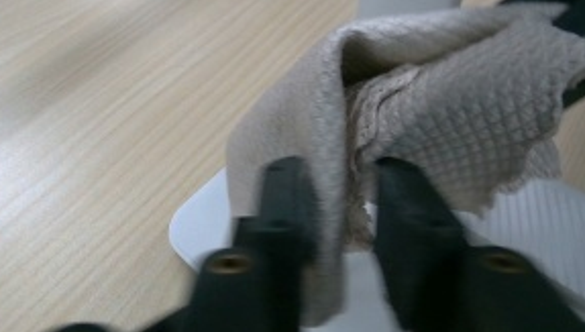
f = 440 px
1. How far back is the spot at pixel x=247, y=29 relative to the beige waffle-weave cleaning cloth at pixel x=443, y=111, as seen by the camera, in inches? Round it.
8 in.
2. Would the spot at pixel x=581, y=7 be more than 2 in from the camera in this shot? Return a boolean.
True
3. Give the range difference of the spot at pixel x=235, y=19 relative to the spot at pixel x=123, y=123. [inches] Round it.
2 in.
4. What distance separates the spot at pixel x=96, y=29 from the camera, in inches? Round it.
12 in.
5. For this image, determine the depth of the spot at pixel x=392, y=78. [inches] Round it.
3 in.
